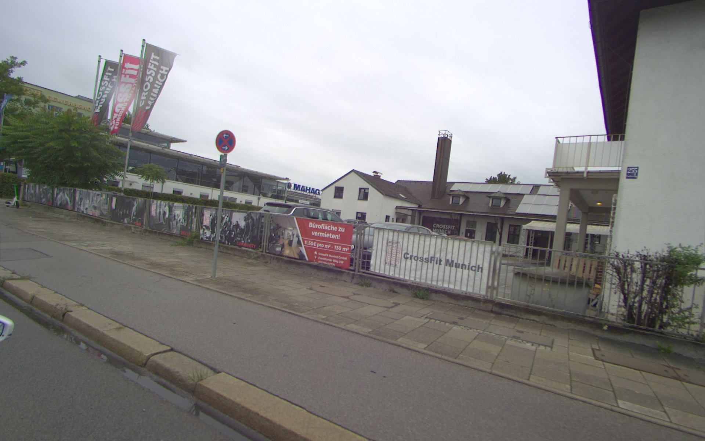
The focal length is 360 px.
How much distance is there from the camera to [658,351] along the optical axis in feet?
16.4

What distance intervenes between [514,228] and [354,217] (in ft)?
60.1

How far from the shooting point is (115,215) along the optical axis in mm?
13498

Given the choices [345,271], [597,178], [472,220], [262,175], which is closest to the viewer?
[345,271]

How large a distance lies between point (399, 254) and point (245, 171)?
50305 millimetres

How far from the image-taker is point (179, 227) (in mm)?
11339

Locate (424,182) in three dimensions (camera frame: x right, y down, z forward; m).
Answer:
(10.42, -6.86, 53.89)

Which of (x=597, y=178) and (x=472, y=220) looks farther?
(x=472, y=220)

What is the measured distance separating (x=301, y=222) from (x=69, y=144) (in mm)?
12511

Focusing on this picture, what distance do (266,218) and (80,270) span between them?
399 cm

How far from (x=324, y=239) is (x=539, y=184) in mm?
43748

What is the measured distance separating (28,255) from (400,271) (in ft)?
25.7

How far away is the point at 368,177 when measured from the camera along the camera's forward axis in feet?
145

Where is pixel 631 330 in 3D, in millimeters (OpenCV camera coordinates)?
(4035, 1403, 5274)

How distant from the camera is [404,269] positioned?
737cm

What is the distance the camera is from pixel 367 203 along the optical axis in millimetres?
41837

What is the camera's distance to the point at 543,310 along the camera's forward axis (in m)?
6.23

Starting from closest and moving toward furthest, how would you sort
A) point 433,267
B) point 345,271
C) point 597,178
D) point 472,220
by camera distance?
point 433,267
point 345,271
point 597,178
point 472,220

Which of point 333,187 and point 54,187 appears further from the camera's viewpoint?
point 333,187

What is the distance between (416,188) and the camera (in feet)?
172

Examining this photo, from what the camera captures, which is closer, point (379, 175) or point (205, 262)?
point (205, 262)

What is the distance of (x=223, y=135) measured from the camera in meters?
6.55

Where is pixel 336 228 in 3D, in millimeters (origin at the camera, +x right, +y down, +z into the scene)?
(-385, -48, 8193)
